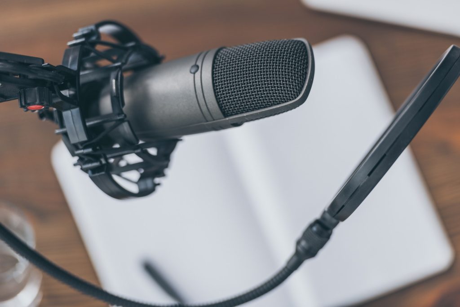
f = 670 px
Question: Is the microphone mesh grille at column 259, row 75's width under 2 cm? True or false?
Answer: false

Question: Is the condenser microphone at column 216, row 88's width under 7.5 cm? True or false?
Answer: true

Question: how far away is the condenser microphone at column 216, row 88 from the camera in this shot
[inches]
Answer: 17.7 in

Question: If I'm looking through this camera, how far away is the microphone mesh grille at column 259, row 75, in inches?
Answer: 17.1 in

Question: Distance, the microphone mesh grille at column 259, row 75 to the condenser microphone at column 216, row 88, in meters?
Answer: 0.032 m

